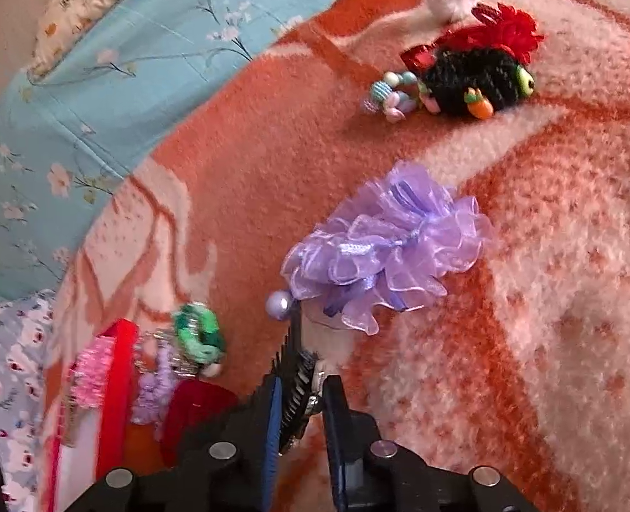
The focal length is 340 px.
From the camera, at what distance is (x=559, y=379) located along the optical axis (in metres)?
0.084

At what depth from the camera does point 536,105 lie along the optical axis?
14.0cm

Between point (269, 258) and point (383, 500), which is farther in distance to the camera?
point (269, 258)

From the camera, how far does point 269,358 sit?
0.605 feet

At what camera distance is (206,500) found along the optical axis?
2.12 inches

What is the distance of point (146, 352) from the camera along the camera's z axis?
33.0 centimetres

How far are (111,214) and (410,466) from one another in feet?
1.816

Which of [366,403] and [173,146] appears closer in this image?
[366,403]

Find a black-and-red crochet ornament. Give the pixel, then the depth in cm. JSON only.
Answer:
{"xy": [474, 72], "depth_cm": 15.7}

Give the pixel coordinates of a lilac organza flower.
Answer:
[386, 249]

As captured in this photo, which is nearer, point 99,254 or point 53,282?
point 99,254

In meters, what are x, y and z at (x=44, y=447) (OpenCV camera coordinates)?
(-0.517, 0.348, 0.418)

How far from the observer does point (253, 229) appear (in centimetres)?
28.2

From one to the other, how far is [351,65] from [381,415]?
0.970 feet

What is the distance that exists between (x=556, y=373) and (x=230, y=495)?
4.07 inches

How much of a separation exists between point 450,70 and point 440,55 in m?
0.029

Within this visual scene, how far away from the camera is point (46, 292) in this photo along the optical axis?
2.041ft

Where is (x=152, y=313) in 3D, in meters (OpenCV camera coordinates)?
(-0.190, 0.063, 0.364)

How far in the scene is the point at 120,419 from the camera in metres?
0.272
